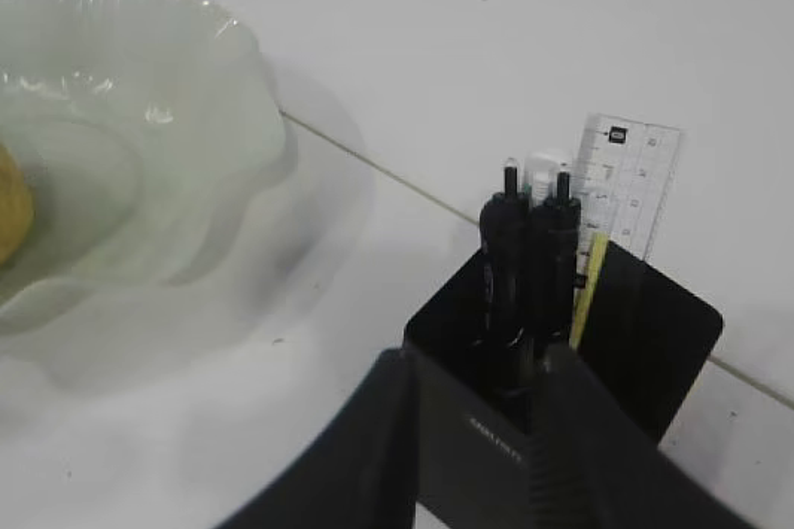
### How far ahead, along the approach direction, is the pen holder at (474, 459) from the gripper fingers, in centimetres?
7.4

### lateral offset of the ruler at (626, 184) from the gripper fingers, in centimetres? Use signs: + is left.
-5.0

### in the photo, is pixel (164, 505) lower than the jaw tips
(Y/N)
Y

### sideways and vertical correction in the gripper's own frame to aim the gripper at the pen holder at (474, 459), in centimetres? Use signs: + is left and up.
(-0.2, -8.8)

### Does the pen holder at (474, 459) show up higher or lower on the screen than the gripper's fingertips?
lower

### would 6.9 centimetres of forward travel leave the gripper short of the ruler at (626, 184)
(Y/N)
Y

